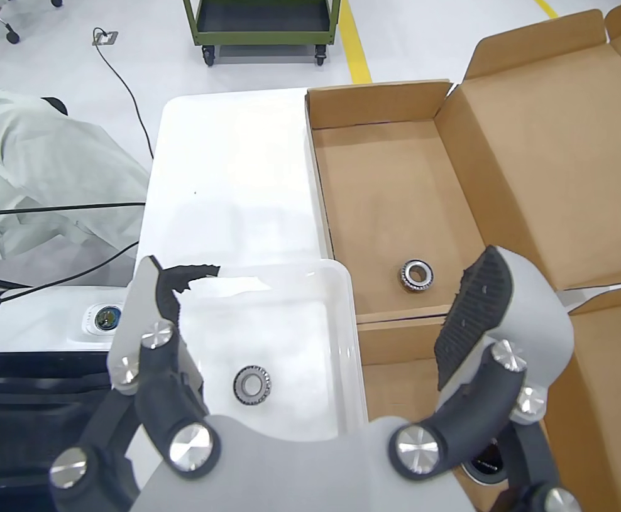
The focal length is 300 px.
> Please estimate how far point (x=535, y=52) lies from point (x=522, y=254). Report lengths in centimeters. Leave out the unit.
28.3
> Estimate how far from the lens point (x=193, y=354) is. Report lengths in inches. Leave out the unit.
13.1
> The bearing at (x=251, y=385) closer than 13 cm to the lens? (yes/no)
No
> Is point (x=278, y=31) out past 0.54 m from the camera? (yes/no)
Yes
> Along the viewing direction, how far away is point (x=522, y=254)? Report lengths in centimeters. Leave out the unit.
31.1
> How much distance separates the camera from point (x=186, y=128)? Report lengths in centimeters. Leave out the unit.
45.6
